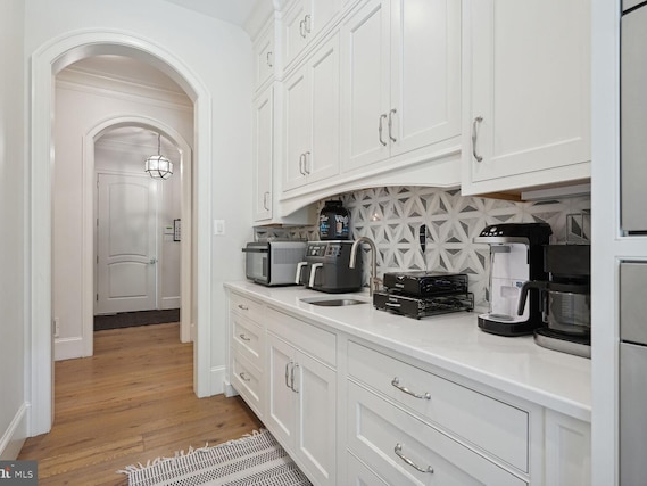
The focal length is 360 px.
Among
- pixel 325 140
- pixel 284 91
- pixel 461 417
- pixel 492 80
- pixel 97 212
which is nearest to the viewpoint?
pixel 461 417

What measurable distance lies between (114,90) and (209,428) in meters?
3.46

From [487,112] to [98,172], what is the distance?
644cm

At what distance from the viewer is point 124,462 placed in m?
1.86

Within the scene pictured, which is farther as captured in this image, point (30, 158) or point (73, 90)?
point (73, 90)

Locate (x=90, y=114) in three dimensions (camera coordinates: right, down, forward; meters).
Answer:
(-2.38, -1.31, 3.68)

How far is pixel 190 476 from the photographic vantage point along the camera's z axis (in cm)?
174

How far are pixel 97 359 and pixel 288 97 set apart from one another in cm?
311

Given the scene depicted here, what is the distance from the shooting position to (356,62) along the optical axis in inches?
67.4

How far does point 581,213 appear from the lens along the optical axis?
1162mm

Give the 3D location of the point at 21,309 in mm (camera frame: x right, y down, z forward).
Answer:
(-1749, 381, 2085)

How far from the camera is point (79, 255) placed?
362 centimetres

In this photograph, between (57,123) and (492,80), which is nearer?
(492,80)

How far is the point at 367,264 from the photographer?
2204 mm

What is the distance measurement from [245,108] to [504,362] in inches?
103

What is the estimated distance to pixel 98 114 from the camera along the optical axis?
3714 millimetres

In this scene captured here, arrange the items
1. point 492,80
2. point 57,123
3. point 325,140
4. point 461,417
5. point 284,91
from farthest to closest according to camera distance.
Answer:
1. point 57,123
2. point 284,91
3. point 325,140
4. point 492,80
5. point 461,417

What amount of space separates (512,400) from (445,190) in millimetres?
1083

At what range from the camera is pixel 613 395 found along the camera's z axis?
1.91 feet

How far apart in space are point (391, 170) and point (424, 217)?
1.23 feet

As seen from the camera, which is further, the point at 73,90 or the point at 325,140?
the point at 73,90

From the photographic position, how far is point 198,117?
2690 millimetres

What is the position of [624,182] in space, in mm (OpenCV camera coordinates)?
(476, -95, 571)
